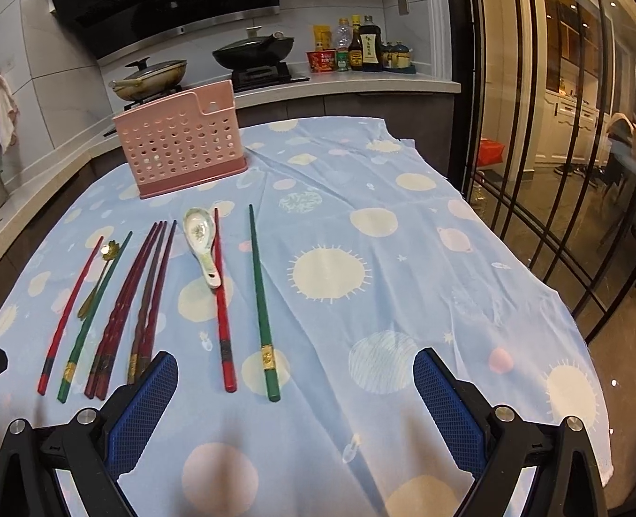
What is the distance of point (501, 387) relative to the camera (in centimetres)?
15.2

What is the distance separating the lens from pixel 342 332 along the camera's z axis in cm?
20.1

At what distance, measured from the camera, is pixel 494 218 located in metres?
1.009

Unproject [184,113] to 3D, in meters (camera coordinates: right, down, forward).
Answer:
(-0.184, -0.210, 0.345)

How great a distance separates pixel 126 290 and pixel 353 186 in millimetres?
291

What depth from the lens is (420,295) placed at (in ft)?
0.726

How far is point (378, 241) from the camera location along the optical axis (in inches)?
10.85

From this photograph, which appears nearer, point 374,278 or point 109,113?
point 374,278

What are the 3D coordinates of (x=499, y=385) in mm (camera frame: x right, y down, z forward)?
(123, 82, 153)

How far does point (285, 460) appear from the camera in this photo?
0.134 metres

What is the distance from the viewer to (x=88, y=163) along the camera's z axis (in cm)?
70.3

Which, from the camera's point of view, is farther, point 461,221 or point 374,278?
point 461,221

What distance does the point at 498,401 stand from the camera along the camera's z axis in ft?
0.476

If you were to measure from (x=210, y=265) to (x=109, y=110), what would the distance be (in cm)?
143.7

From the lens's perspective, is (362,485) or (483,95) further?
(483,95)

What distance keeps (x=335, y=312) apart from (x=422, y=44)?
1.258m

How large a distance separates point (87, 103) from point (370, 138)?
1224mm

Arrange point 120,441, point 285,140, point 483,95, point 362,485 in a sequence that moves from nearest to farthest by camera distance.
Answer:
point 120,441 < point 362,485 < point 285,140 < point 483,95

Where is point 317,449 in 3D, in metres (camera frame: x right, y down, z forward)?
(0.002, 0.107, 0.138)

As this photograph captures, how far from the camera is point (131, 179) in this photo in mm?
485

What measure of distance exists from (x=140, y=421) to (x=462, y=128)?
1.250 m

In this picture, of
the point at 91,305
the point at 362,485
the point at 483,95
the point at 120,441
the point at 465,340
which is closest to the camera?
the point at 120,441

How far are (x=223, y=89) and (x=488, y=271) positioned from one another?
0.437m
